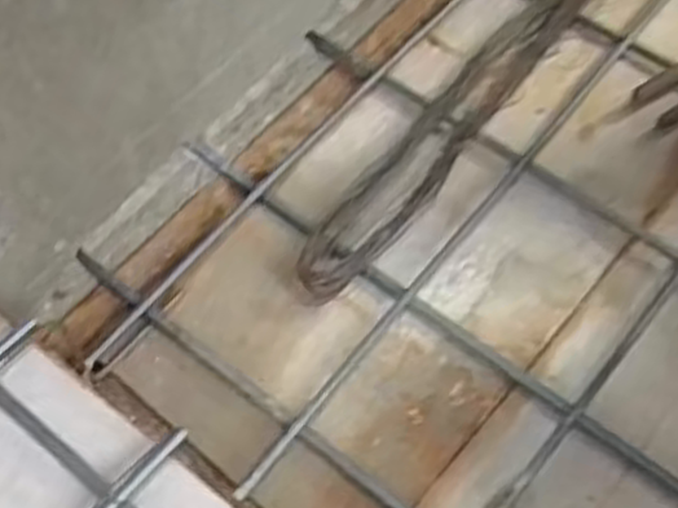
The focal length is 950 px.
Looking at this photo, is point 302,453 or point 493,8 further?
point 493,8

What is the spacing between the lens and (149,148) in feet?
2.28

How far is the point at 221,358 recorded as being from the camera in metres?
0.68

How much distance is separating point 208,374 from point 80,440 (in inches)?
5.61

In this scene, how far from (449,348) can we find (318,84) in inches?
10.65

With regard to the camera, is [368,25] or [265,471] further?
[368,25]

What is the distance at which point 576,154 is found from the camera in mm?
768

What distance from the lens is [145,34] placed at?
625mm

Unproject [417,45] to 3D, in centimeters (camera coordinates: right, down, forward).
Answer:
(6.7, -17.8, 82.7)

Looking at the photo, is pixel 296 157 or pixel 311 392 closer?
pixel 311 392

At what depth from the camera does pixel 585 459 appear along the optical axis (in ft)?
2.08

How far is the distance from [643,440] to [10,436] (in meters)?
0.41

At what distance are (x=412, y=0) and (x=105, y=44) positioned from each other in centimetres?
35.3

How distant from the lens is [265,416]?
25.54 inches

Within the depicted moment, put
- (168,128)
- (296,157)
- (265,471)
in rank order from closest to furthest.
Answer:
(265,471)
(168,128)
(296,157)

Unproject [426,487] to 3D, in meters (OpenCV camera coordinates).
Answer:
(0.059, 0.159, 0.636)

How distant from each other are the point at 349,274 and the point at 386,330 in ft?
0.18

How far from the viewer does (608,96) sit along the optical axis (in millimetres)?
794

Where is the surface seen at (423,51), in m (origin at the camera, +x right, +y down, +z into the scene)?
(0.073, -0.173, 0.825)

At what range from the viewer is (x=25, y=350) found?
1.890 ft

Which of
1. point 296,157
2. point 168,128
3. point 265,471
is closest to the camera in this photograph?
point 265,471

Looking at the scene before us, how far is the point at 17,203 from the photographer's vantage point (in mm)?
615

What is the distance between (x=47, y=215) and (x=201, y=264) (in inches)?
5.12
